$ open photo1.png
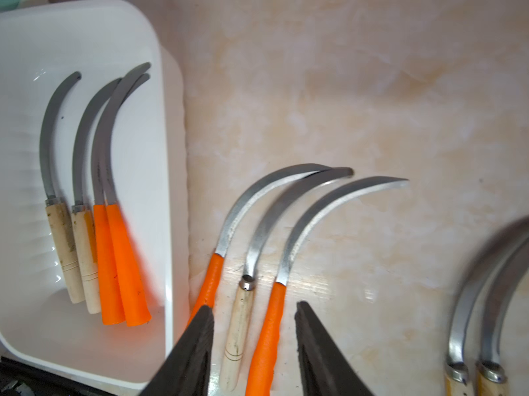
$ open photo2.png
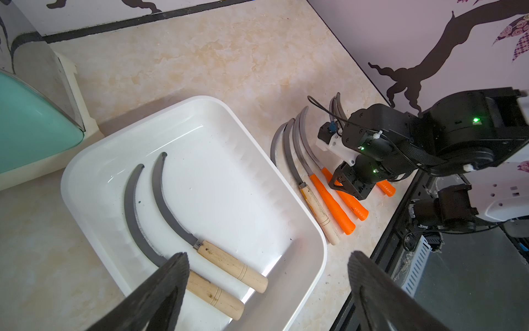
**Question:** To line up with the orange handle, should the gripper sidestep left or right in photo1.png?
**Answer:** left

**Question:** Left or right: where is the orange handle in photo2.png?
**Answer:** right

